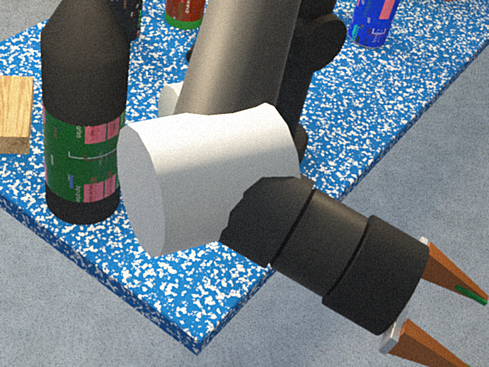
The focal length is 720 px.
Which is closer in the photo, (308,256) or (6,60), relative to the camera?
(308,256)

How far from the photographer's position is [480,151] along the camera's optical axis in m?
2.330

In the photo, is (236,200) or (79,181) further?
(79,181)

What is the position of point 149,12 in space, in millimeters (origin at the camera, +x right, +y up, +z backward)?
(-155, 279, -1182)

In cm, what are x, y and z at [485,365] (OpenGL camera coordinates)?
(58.3, -43.9, -175.3)

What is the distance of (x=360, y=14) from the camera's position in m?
1.185

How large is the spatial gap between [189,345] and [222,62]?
1.216 ft

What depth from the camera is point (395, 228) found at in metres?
0.510

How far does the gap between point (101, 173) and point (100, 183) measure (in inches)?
0.67

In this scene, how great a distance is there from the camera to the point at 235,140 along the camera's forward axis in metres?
0.492

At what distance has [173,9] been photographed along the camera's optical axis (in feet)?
3.754

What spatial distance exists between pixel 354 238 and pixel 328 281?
35mm

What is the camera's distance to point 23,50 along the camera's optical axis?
1058 millimetres

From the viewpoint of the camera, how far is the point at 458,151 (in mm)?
2310

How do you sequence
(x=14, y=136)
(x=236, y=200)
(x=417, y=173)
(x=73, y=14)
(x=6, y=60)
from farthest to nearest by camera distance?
1. (x=417, y=173)
2. (x=6, y=60)
3. (x=14, y=136)
4. (x=73, y=14)
5. (x=236, y=200)

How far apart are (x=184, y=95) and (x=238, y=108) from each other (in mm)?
44

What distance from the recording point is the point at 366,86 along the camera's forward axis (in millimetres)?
1141

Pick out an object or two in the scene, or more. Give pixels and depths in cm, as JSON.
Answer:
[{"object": "block", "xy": [15, 114], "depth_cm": 91.9}]
